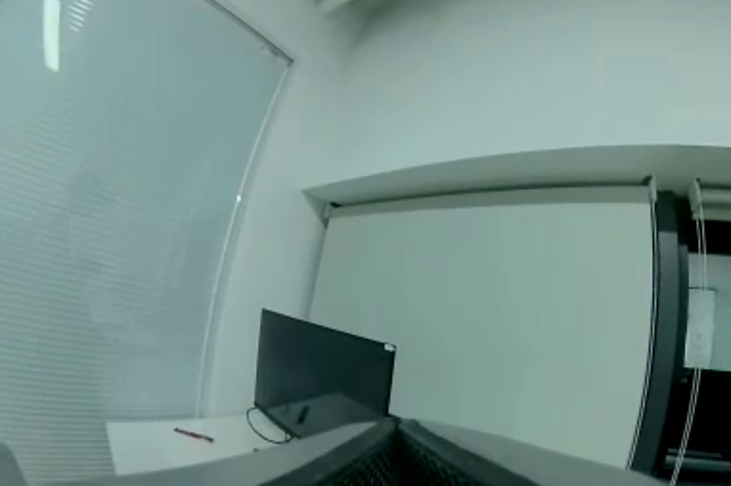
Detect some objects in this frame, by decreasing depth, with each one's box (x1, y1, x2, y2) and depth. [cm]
1. white window blind: [310, 188, 654, 467], 82.6 cm
2. black computer monitor: [255, 310, 396, 438], 78.1 cm

